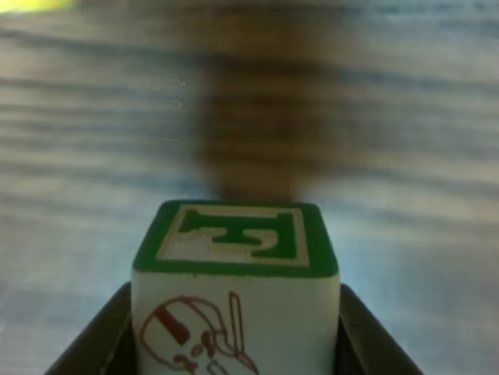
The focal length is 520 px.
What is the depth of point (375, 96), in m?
0.114
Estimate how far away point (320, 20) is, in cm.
11.1
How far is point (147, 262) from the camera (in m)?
0.081
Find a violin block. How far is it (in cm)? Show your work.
Pixel: (235, 279)
Edge pixels: (131, 306), (338, 306)
Apparent size = 338 − 131 = 207 px
True size ≈ 3.1 cm
Depth = focal length × true size ÷ apparent size = 520 × 3.1 ÷ 207 = 7.8 cm
